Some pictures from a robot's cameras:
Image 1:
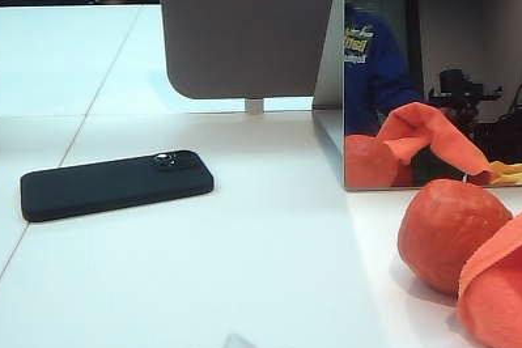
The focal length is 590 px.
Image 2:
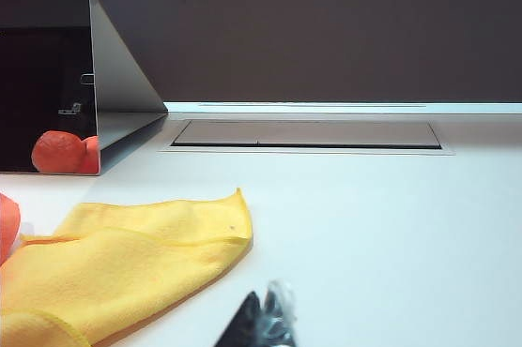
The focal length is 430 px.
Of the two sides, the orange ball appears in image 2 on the left.
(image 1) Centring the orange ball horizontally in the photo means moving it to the left.
